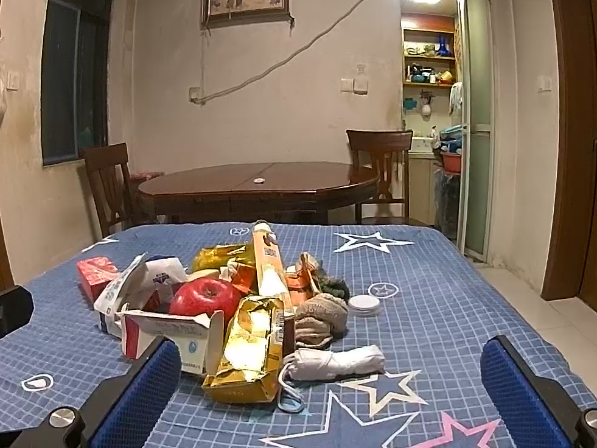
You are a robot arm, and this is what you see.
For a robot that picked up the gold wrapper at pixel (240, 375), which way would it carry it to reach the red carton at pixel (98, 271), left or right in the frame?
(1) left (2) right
1
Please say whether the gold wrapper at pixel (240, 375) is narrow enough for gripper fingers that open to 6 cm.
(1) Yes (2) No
1
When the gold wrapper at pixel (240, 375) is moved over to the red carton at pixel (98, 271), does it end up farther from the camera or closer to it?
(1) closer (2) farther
2
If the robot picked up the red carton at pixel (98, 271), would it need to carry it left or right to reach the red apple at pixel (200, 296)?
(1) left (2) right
2
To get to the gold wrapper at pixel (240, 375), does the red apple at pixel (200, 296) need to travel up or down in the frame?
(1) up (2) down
2
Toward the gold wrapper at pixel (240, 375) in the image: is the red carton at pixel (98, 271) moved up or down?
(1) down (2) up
1
